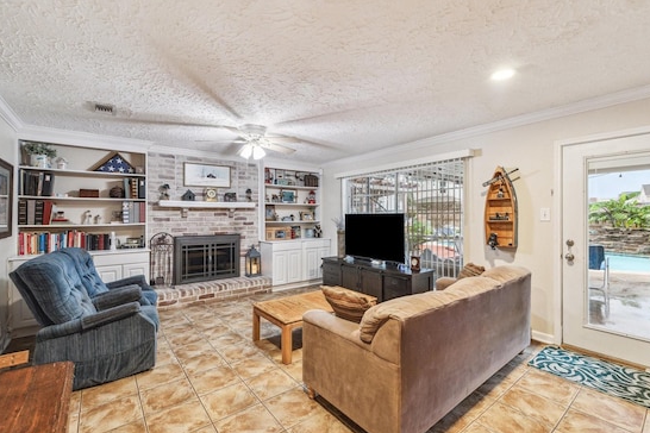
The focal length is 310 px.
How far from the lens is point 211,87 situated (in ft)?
8.25

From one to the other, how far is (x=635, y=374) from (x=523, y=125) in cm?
243

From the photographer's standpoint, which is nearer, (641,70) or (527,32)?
(527,32)

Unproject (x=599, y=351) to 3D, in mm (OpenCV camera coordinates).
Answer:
(2531, 1244, 2901)

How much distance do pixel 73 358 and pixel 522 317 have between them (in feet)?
11.9

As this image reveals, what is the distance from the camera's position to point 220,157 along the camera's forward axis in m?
5.22

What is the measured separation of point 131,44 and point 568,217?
3.91 m

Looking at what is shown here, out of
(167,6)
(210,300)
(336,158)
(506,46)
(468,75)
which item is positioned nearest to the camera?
(167,6)

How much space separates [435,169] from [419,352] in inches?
119

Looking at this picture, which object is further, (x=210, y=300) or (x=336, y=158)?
(x=336, y=158)

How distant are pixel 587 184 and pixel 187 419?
12.6ft

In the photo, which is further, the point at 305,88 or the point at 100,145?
the point at 100,145

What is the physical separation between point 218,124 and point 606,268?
13.5 ft

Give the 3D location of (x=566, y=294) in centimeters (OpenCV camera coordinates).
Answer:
(237, 76, 308)

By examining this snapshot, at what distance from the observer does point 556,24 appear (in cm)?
175

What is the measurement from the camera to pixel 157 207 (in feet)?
15.4

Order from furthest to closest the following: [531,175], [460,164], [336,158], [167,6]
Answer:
[336,158] > [460,164] > [531,175] > [167,6]

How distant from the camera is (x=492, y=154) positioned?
3.60 m

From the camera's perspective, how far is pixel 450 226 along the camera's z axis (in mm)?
4052

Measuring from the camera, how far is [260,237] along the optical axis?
18.5 feet

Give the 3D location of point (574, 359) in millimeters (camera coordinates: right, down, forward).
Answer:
(2250, 1292, 2836)

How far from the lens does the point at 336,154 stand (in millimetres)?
5261

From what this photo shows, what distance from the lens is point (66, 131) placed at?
3.79m
